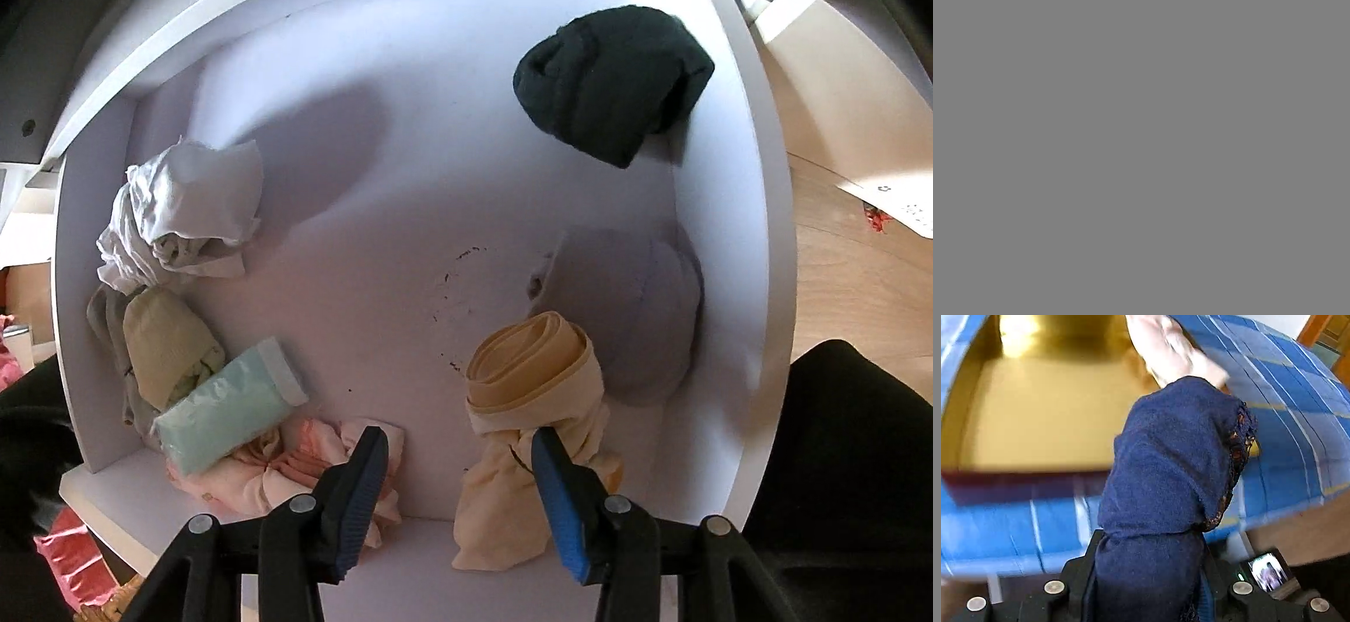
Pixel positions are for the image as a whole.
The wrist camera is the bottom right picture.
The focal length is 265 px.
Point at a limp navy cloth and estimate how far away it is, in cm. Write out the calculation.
Position in the image: (1166, 468)
Edges: (1098, 513), (1202, 553)
Apparent size = √((1202 − 1098)² + (553 − 513)²) = 111 px
Actual size ≈ 4.1 cm
Depth = focal length × actual size ÷ apparent size = 265 × 4.1 ÷ 111 = 9.8 cm
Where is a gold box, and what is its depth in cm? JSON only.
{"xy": [1046, 408], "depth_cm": 27.5}
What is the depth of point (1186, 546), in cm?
8.9
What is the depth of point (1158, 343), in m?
0.304
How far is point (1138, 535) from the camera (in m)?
0.091
